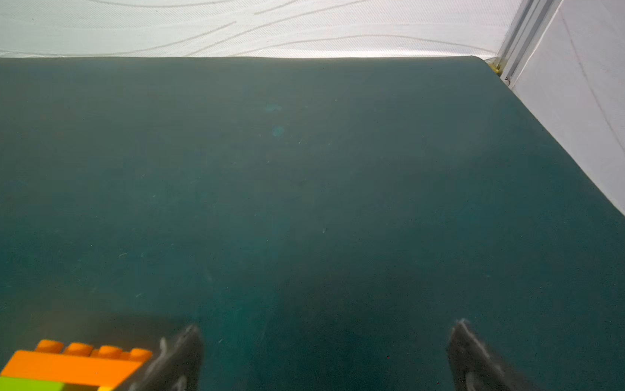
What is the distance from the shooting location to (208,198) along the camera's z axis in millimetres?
225

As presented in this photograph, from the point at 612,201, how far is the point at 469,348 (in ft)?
0.861

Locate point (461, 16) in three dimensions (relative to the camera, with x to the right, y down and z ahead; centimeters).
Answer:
(21.0, -23.4, 34.5)

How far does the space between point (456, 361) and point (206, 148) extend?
260 millimetres

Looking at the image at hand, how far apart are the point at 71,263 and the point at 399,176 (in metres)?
0.271

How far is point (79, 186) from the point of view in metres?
0.236

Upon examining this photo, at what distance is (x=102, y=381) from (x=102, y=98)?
33.2 centimetres

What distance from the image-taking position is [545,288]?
0.171 meters

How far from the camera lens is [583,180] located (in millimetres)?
234

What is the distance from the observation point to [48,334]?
0.161m

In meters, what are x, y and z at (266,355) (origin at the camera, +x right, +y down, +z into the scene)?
(-0.027, 0.089, 0.151)

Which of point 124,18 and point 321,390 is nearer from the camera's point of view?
point 321,390

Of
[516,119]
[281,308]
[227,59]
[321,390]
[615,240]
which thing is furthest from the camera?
[227,59]

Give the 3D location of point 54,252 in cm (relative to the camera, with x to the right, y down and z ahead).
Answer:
(-19.2, 4.0, 19.5)

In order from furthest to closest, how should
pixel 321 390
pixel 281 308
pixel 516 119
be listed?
1. pixel 516 119
2. pixel 281 308
3. pixel 321 390

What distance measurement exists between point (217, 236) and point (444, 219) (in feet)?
0.611

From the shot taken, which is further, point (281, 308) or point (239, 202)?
point (239, 202)

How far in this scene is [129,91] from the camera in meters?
0.337

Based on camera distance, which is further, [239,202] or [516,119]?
[516,119]

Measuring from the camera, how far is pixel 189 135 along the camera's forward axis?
0.915 ft

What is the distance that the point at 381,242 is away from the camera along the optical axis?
196 millimetres

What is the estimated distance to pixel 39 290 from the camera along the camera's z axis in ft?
0.583

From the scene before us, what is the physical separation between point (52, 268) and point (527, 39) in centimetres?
56.3
